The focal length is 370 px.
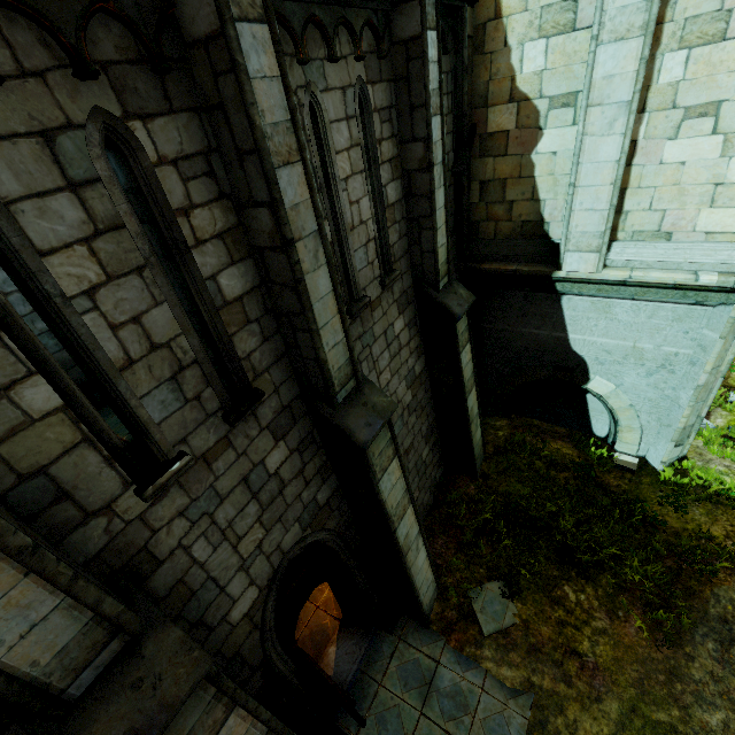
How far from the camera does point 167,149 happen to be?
2.77m

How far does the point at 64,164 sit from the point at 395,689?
865 centimetres

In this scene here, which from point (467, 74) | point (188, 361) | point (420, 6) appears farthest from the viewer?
point (467, 74)

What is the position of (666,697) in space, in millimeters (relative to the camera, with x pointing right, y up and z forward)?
(4900, -5408, 6020)

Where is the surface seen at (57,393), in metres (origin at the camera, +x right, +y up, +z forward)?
(-2.09, -0.17, 2.48)

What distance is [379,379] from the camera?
20.2 feet

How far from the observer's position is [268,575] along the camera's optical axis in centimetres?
456

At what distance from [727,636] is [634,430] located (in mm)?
3965

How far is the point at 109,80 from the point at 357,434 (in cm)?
373

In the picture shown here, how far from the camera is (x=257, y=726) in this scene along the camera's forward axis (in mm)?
3660

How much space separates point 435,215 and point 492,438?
249 inches

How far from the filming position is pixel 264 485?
14.2 ft

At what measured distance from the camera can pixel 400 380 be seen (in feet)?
22.3

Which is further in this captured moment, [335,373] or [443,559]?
[443,559]

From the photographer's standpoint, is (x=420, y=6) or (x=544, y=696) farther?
(x=544, y=696)

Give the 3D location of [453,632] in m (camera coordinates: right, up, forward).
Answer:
(1.66, -5.12, 7.11)

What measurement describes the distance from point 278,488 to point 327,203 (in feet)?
11.5

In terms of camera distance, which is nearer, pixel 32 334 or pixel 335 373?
pixel 32 334

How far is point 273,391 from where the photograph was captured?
13.9 feet

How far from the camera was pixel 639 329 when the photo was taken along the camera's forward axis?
7.45m

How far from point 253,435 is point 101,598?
1.86 metres

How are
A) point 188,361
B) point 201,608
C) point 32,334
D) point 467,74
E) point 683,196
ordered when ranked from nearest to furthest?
point 32,334 → point 188,361 → point 201,608 → point 683,196 → point 467,74

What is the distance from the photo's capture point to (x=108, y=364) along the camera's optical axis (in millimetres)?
2705
